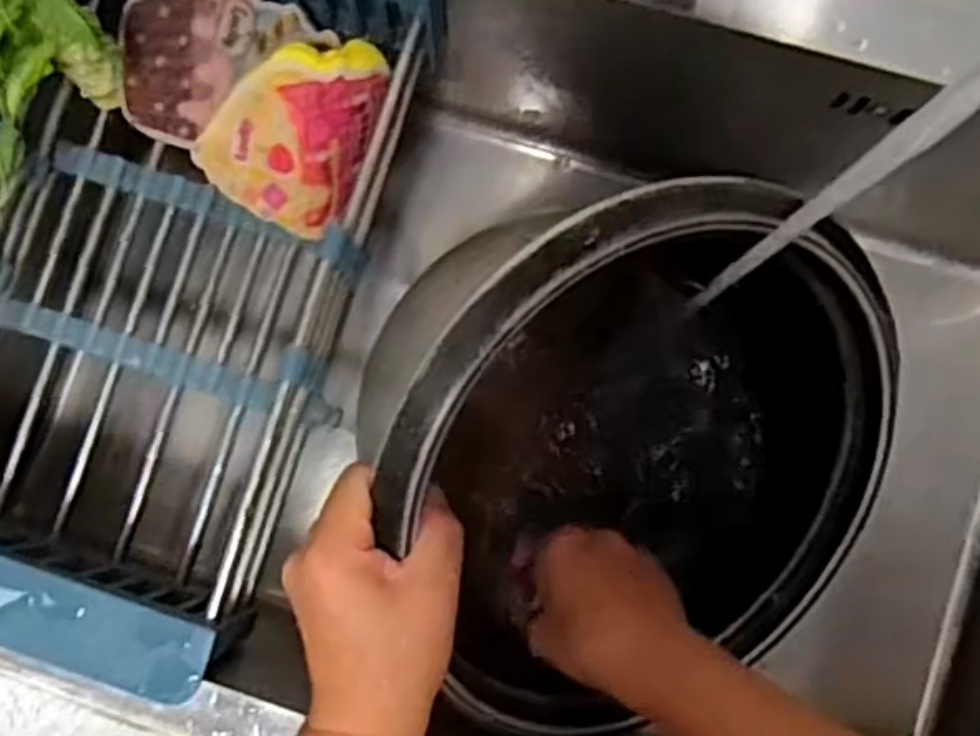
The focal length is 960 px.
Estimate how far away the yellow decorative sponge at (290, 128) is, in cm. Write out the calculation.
Edge pixels: (359, 40), (268, 223)
Physical span ≈ 10.3 cm
Span in the image = √((359 − 268)² + (223 − 40)²) = 204 px
Depth = focal length × physical span / span in the image = 960 × 10.3 / 204 = 48.5 cm
